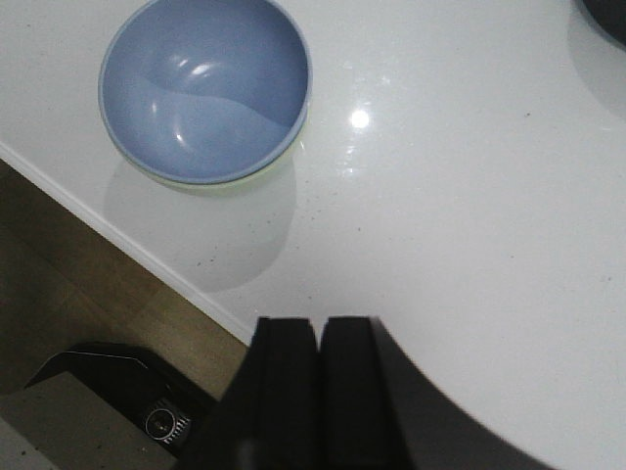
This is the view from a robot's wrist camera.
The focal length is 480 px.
Q1. Give me the range from the camera to the spot at pixel <371, 107>. (in centimeters) Round it. Just the number.
A1. 38

Q2. What distance is there between the blue bowl at <202, 88> and the spot at pixel <230, 262> (centimeters)? Round it. Just the number.
A2. 13

Q3. distance camera the blue bowl at <202, 88>
(in centimeters) Round it. Just the number.
A3. 36

Q4. Compute the depth of the spot at pixel <365, 314> in camera coordinates. (in centimeters) Round it. Just the number.
A4. 32

